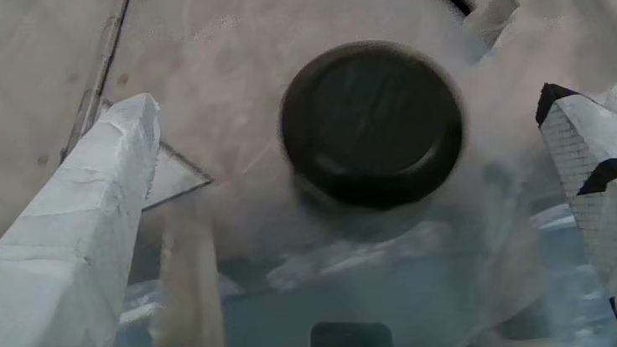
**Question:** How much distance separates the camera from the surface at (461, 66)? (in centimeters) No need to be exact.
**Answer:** 16

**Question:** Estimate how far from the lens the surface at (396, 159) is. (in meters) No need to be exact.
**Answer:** 0.13

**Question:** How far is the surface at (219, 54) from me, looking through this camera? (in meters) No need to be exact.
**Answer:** 0.16

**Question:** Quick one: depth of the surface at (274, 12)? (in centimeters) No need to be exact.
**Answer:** 16

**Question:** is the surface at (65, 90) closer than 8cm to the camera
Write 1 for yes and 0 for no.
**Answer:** 0

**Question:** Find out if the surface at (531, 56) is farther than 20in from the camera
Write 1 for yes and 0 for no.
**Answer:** 0

